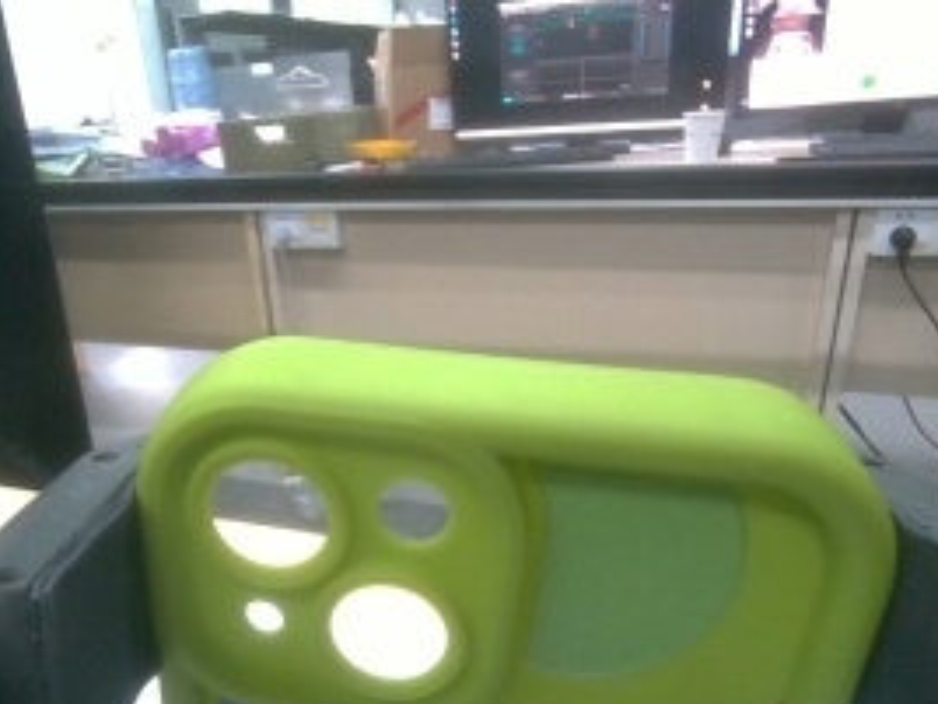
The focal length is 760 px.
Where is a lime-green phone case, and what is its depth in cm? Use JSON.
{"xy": [523, 569], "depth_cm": 7.8}
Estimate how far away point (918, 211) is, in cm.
127.2
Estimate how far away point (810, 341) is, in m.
1.454
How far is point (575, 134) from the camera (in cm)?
180.8
